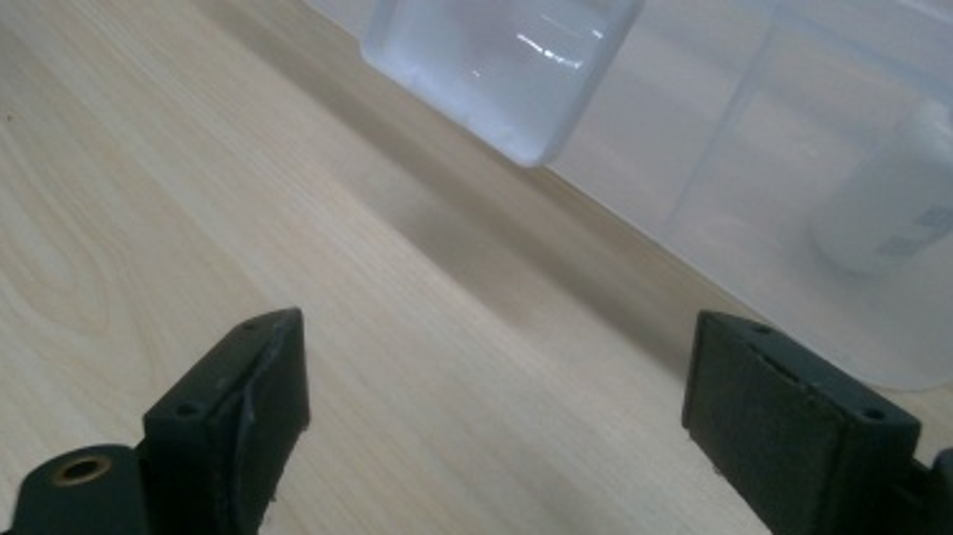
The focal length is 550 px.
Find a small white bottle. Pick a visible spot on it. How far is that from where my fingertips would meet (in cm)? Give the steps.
Where the fingertips would meet: pixel (488, 346), depth ≈ 11.2 cm
Small white bottle: pixel (906, 199), depth ≈ 15.0 cm
Forward = object depth - fingertip depth = 15.0 - 11.2 = 3.8 cm
Right of the fingertips ≈ 11.8 cm
Down from the fingertips ≈ -3.8 cm
Total distance = √(forward² + right² + down²) = √(3.8² + 11.8² + (-3.8)²) = 13.0 cm
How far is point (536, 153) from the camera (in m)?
0.139
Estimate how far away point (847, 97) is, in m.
0.213
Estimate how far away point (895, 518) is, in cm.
6.7
